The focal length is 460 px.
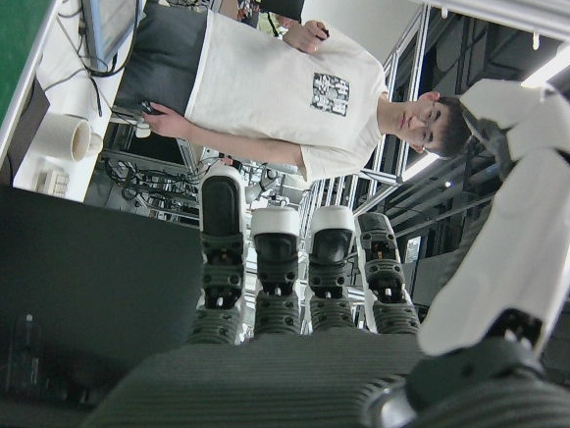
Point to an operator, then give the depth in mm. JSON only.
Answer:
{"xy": [281, 92], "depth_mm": 1519}

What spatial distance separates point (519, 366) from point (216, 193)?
0.144m

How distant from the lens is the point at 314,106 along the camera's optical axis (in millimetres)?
1551

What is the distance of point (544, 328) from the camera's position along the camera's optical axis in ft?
0.330

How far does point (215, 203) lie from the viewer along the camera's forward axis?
20.4 centimetres

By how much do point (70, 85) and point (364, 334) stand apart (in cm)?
100.5

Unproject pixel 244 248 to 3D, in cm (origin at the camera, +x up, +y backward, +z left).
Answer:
(-1.4, -18.9, 1.7)

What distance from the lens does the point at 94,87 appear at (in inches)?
43.22

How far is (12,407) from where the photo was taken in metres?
0.565

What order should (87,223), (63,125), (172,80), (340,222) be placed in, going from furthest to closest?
(172,80), (63,125), (87,223), (340,222)

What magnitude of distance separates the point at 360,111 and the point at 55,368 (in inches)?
49.81

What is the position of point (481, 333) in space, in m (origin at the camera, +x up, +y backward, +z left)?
(-0.026, -0.099, -0.043)

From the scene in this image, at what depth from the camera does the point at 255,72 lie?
58.71 inches

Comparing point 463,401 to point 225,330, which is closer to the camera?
point 463,401

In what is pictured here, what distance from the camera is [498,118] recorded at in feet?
0.460

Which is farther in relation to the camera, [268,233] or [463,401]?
[268,233]

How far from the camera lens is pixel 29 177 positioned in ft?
2.939

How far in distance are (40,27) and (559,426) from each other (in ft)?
1.261
